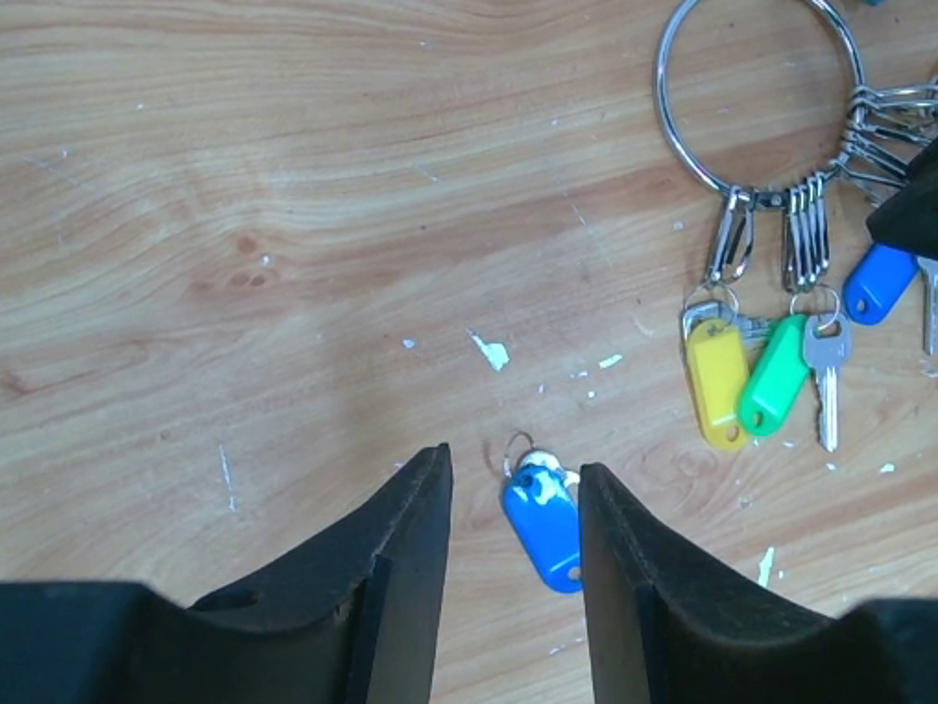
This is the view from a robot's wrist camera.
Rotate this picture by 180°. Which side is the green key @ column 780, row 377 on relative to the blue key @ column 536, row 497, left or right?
Left
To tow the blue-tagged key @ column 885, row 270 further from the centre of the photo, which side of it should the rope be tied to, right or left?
Right
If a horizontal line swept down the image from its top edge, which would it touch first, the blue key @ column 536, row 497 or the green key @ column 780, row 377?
The green key
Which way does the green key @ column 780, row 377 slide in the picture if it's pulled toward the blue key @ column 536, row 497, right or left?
Left
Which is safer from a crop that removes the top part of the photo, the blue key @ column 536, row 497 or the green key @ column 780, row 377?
The blue key
